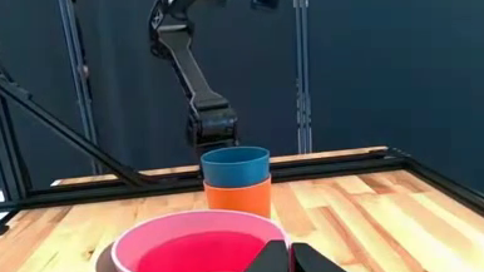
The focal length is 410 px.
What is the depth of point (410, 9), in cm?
121.8
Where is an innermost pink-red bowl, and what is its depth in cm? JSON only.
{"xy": [182, 255], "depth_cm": 40.8}
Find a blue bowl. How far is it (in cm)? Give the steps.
Position in the image: (235, 166)
Endpoints: (202, 167), (268, 167)
Span in the image = 268 − 202 = 66 px
Actual span ≈ 7.4 cm
Depth = focal length × actual span ÷ span in the image = 410 × 7.4 ÷ 66 = 46.0 cm
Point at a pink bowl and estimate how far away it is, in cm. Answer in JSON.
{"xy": [173, 226], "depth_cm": 40.8}
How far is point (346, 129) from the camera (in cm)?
131.5
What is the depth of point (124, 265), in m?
0.340
